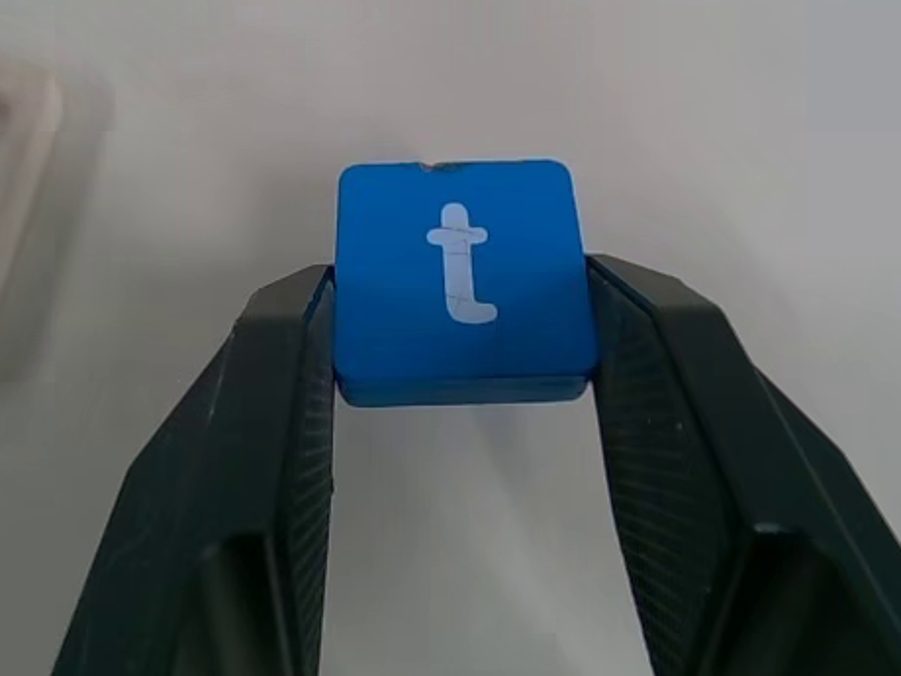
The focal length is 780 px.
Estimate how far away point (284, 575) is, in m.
0.06
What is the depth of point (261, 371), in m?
0.07
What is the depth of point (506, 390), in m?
0.09
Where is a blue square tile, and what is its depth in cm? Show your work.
Pixel: (463, 304)
Opposite edges: (338, 284), (587, 280)
Size in the image = √((587 - 338)² + (284 - 280)²) = 249 px
Physical size ≈ 3.1 cm
Distance from the camera = focal length × physical size / size in the image = 780 × 3.1 / 249 = 9.7 cm
